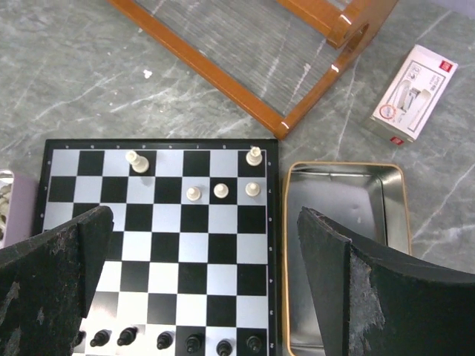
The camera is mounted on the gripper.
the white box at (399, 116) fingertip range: 303mm
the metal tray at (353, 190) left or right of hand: Right
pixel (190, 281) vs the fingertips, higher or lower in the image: Lower
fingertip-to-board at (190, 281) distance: 218mm
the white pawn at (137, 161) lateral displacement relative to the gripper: Left by 80mm
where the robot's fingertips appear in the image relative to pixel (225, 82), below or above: Below
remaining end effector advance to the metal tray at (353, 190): 144mm
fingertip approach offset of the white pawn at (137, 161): 154mm
